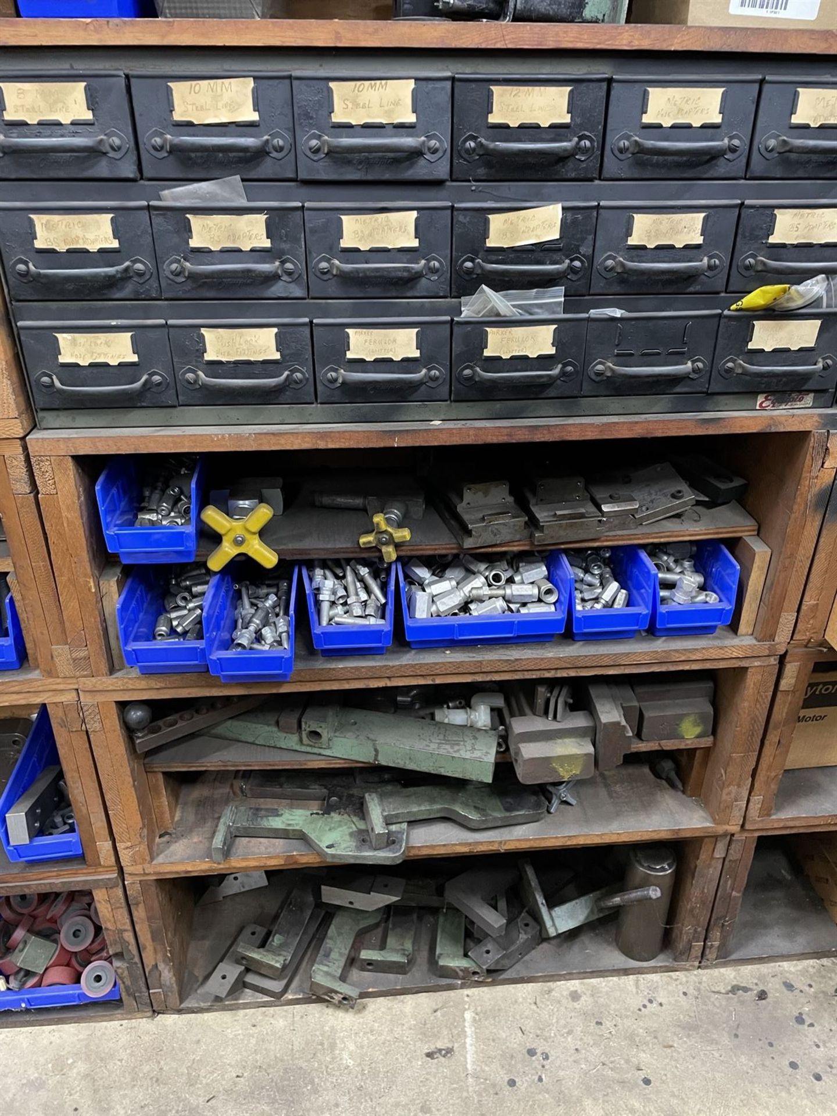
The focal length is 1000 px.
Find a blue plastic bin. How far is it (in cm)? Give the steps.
Pixel: (483, 623)
Edge pixels: (405, 625), (566, 621)
Apparent size = sqrt((566 - 405)**2 + (625 - 621)**2) = 161 px
Physical size ~ 22.1 cm
Distance = focal length * physical size / apparent size = 1000 * 22.1 / 161 = 137.3 cm
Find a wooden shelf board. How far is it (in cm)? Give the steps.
Pixel: (457, 668)
Edge pixels: (83, 690), (780, 645)
Apparent size = sqrt((780 - 83)**2 + (690 - 645)**2) = 698 px
Physical size ~ 98.2 cm
Distance = focal length * physical size / apparent size = 1000 * 98.2 / 698 = 140.7 cm
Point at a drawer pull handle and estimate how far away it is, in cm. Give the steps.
Pixel: (218, 145)
Edge pixels: (145, 144), (289, 145)
Apparent size = sqrt((289 - 145)**2 + (145 - 144)**2) = 144 px
Physical size ~ 15.6 cm
Distance = focal length * physical size / apparent size = 1000 * 15.6 / 144 = 108.3 cm
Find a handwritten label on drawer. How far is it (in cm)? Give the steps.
Pixel: (213, 100)
Edge pixels: (172, 100), (252, 102)
Apparent size = sqrt((252 - 172)**2 + (102 - 100)**2) = 80 px
Physical size ~ 8.6 cm
Distance = focal length * physical size / apparent size = 1000 * 8.6 / 80 = 107.5 cm
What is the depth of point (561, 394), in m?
1.257
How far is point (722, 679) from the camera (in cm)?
154.7
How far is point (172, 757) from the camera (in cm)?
150.2
